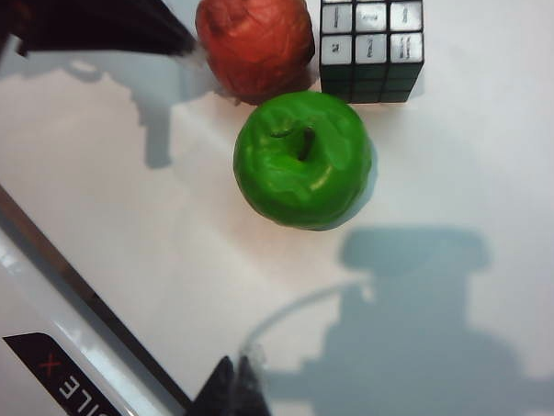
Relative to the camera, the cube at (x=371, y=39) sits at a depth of 23cm.
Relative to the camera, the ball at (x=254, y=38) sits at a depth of 23cm.
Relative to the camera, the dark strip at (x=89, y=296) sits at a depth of 30cm.
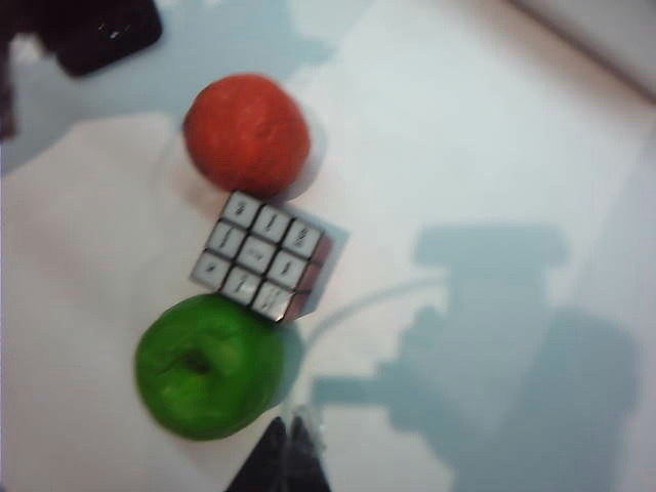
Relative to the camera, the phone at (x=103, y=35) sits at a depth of 32cm.
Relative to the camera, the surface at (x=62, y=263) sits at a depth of 32cm.
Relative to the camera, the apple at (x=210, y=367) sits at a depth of 24cm.
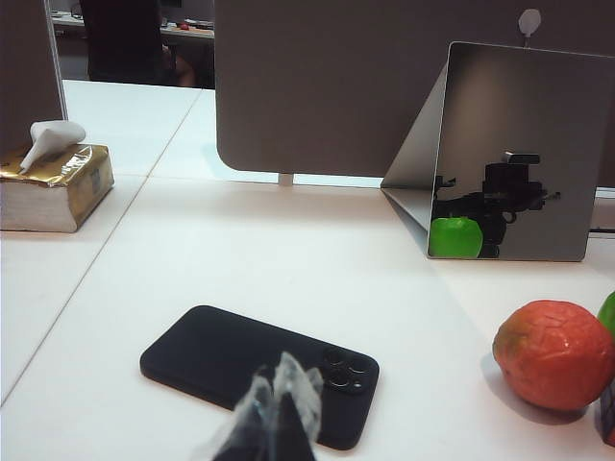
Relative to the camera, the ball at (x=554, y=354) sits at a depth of 28cm.
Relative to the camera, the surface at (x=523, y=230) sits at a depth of 51cm.
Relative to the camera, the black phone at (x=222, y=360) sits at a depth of 31cm.
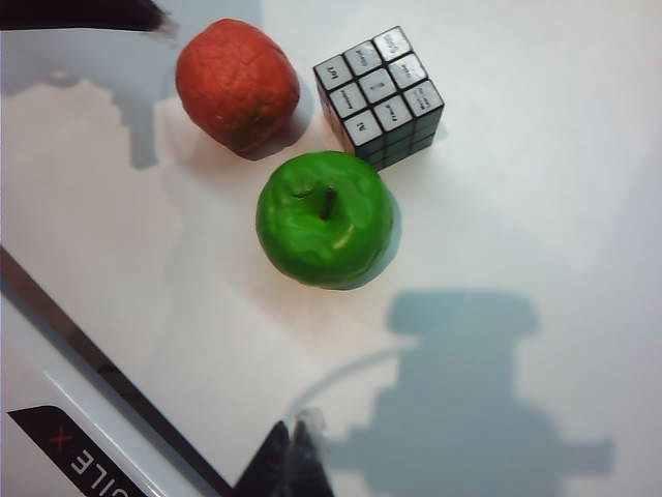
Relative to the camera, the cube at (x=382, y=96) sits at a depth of 27cm.
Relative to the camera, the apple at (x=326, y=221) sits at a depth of 25cm.
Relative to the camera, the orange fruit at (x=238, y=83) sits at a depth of 27cm.
